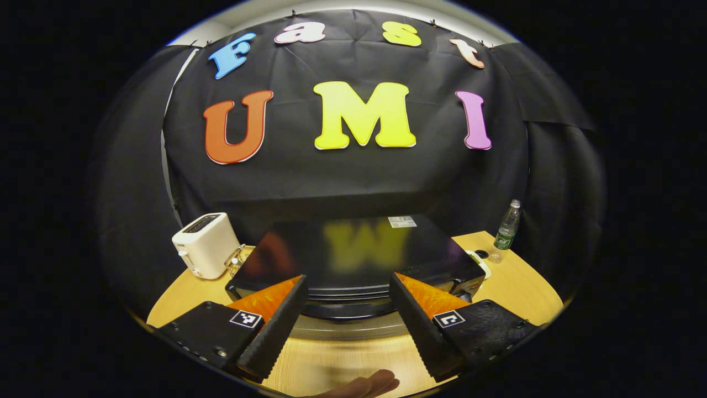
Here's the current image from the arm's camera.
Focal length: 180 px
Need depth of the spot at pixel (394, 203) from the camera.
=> About 21.7 inches.
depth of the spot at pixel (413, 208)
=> About 22.1 inches.
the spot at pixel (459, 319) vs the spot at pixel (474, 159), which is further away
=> The spot at pixel (474, 159).
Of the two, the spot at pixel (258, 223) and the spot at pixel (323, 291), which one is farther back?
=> The spot at pixel (258, 223).
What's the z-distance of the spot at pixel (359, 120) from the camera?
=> About 19.3 inches.
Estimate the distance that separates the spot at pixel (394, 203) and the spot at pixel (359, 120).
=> About 12.4 inches.
